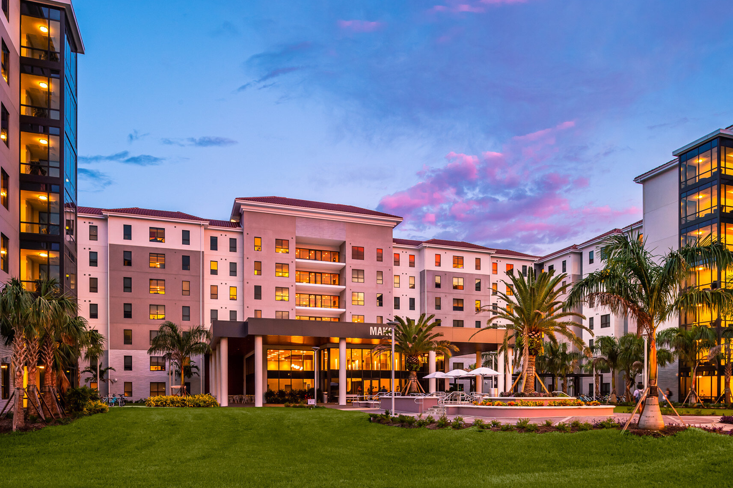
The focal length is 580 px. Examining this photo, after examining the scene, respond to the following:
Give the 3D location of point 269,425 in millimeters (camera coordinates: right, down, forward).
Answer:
(-4700, 8790, 28073)

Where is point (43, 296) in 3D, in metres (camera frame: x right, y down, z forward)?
(-13.71, 2.25, 24.76)

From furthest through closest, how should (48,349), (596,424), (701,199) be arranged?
(701,199) → (48,349) → (596,424)

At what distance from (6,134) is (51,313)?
13662 millimetres

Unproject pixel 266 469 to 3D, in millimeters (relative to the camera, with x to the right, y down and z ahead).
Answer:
(-2883, 6515, 16772)

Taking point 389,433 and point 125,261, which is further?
point 125,261

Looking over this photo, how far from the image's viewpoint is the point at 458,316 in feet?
261

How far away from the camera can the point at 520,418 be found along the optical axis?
90.0 feet

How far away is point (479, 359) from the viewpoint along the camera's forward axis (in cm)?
5398

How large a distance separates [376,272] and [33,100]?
43.9m

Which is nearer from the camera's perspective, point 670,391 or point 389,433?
point 389,433

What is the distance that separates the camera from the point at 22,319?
2299cm

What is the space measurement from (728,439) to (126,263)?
60.5m

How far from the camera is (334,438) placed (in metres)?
24.3

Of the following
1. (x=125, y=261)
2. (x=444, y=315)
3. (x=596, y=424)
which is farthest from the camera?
(x=444, y=315)

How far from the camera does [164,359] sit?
2442 inches

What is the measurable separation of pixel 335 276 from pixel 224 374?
2915 centimetres

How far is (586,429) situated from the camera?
21.1 metres

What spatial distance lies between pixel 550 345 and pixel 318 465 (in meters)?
51.8

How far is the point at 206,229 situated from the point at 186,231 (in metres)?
2.26

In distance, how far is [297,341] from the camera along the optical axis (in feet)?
179

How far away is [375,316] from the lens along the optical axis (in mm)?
71198

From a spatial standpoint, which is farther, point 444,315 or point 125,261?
point 444,315
